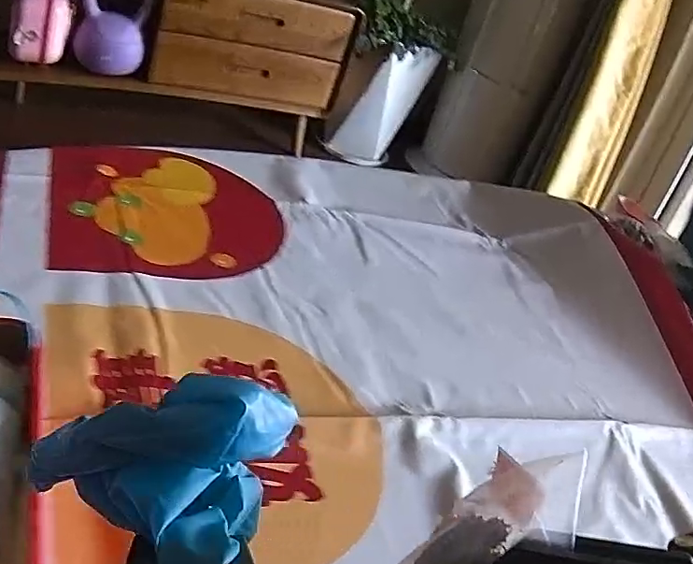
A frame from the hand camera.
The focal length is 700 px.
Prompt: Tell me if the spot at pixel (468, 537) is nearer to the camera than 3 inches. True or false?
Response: false

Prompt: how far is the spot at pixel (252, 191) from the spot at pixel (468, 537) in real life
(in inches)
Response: approximately 21.3 inches

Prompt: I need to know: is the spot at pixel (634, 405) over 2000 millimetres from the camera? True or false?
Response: false

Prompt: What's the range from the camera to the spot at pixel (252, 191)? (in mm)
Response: approximately 673 millimetres

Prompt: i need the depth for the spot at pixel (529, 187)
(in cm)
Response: approximately 204.2 centimetres

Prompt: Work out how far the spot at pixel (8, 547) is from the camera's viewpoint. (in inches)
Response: approximately 9.8 inches

